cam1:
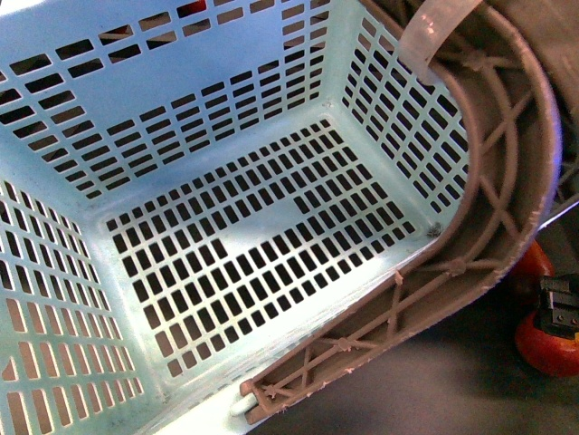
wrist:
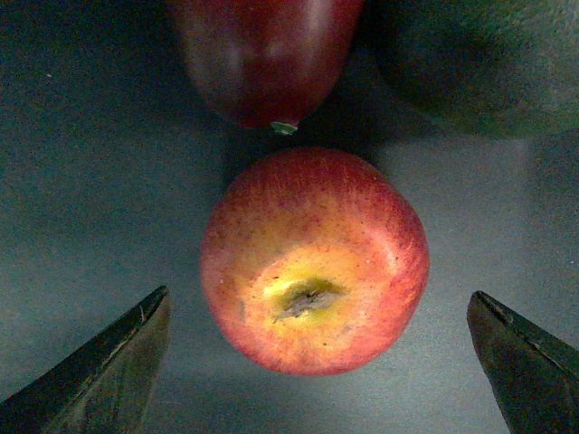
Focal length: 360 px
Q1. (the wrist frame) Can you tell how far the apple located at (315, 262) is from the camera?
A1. 4 inches, roughly.

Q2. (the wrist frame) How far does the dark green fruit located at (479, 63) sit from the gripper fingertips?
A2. I estimate 3 inches.

